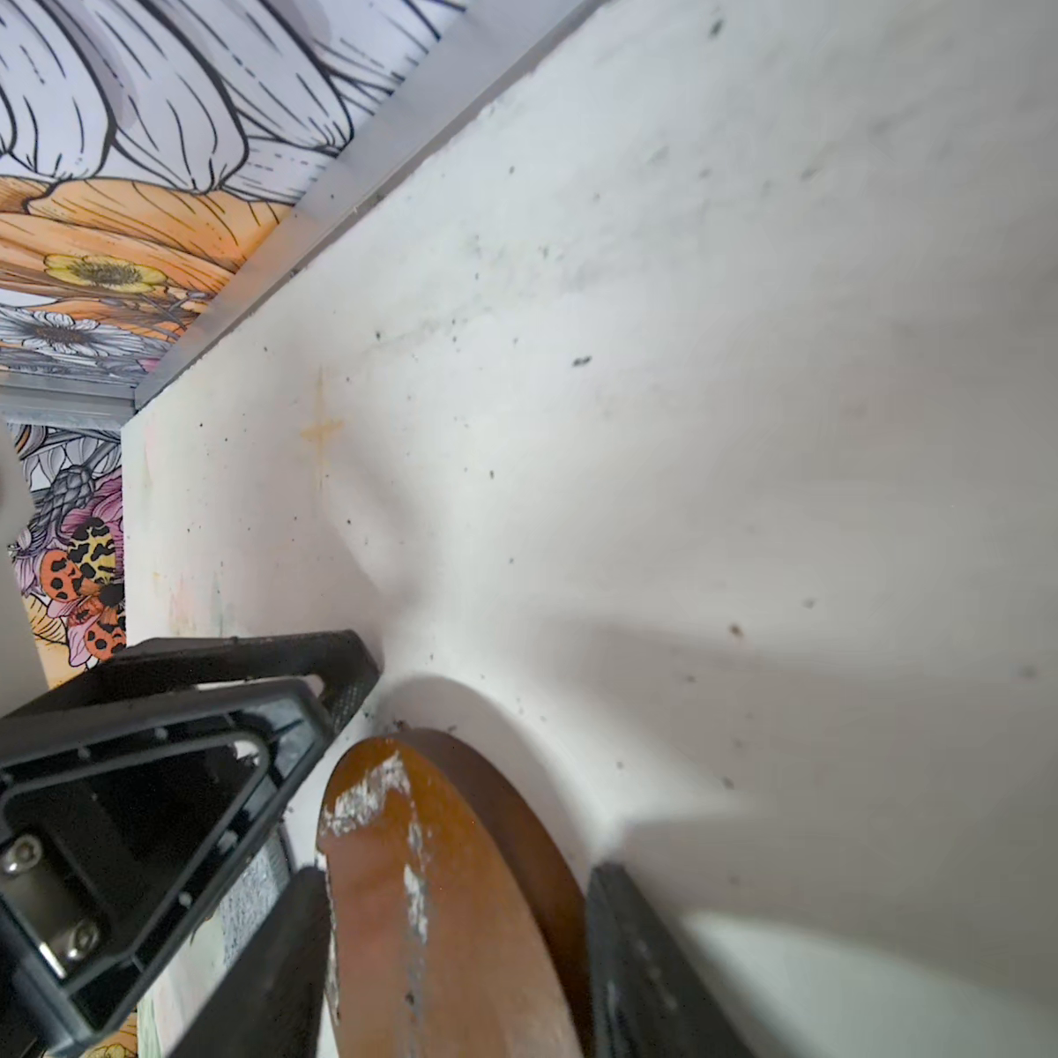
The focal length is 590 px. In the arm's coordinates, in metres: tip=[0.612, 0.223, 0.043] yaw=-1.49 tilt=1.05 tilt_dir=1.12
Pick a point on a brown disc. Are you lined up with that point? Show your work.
Brown disc: at (404, 870)
Where the gripper would land if lowered straight down: (509, 875)
Gap right in the image ≈ -0.035 m
Gap up in the image ≈ -0.013 m
Image right, in the arm's axes = (cos(yaw), sin(yaw)) = (cos(-1.49), sin(-1.49)) = (0.081, -0.997)
Image up, in the arm's axes = (-sin(yaw), cos(yaw)) = (0.997, 0.081)
Move = gap right * image right + gap up * image up = -0.035 * (0.081, -0.997) + (-0.013) * (0.997, 0.081) = (-0.016, 0.034) m
Target = tip + move = (0.612, 0.223) + (-0.016, 0.034) = (0.596, 0.257) m
Distance to move = sqrt((-0.016)^2 + 0.034^2) = 0.038 m
Lined up (within 0.02 m)? 0.038 >= 0.02, so no
